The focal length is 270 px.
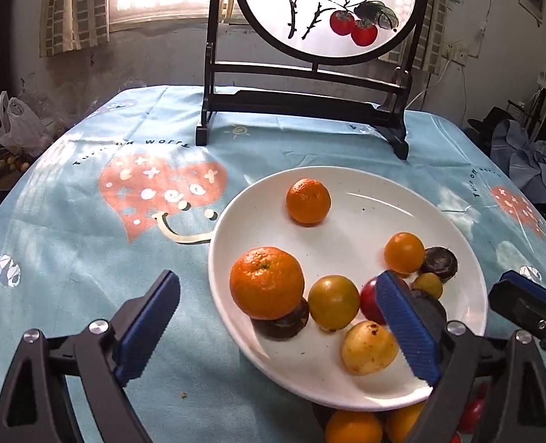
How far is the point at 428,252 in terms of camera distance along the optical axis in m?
0.23

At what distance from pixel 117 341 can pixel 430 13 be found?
1.16 meters

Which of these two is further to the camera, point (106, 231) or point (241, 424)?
point (106, 231)

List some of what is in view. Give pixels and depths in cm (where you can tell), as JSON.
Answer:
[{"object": "large orange", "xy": [267, 281], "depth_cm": 15.1}, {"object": "white plate", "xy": [369, 200], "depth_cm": 30.1}, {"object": "dark fruit", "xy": [284, 321], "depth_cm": 17.1}, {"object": "dark red plum", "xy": [369, 300]}]

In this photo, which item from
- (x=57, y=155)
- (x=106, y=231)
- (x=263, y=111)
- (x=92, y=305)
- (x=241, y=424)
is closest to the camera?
(x=241, y=424)

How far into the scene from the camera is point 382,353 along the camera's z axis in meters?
0.15

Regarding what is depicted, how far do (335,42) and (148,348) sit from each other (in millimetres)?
448

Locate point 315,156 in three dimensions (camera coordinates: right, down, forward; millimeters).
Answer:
(61, -93, 372)

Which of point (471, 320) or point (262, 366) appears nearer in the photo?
point (262, 366)

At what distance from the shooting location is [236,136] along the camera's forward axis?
1.308ft

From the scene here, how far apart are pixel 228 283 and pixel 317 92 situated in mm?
991

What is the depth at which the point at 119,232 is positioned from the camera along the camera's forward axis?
9.09 inches

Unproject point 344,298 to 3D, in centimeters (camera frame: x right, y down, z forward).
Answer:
(4.8, 5.4, 17.5)

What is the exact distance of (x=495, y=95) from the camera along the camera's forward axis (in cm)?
95.0

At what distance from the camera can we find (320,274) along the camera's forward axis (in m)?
0.23

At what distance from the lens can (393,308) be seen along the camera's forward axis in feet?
0.31

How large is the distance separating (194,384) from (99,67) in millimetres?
1212

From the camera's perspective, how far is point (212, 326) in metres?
0.19
